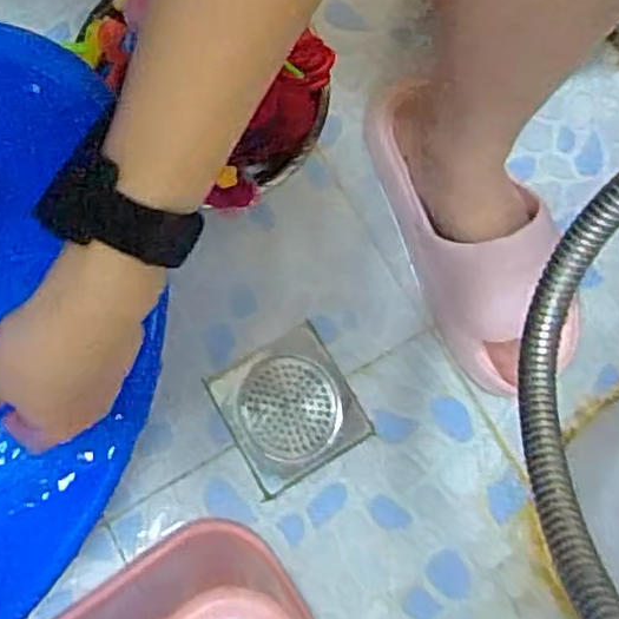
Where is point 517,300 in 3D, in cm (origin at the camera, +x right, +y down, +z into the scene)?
(15.0, -1.3, 60.8)

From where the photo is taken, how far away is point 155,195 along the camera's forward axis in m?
0.272

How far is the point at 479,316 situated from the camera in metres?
0.615

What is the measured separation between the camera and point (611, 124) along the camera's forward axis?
689 millimetres

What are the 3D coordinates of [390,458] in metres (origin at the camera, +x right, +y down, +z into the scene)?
(0.056, 0.110, 0.636)

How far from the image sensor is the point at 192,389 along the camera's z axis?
607 millimetres

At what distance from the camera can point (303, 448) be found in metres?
0.622

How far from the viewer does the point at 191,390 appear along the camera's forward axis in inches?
23.89

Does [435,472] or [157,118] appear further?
[435,472]

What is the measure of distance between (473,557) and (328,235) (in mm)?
266

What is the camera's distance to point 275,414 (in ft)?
2.026

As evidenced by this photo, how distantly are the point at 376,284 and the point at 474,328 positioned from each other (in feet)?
0.264

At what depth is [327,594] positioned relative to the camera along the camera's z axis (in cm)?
61.4

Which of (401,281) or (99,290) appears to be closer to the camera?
(99,290)

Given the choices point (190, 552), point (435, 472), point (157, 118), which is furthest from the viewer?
point (435, 472)

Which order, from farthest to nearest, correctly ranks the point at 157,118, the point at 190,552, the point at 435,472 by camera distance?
the point at 435,472, the point at 190,552, the point at 157,118

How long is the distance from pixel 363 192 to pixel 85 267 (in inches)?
15.49

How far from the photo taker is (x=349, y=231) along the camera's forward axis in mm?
638

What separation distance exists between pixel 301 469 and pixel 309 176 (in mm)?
236

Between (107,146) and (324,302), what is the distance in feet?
1.185

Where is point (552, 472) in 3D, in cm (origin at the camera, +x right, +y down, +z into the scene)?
(8.1, 5.3, 29.7)

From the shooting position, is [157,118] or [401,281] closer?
[157,118]

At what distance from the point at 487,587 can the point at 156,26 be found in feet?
1.697
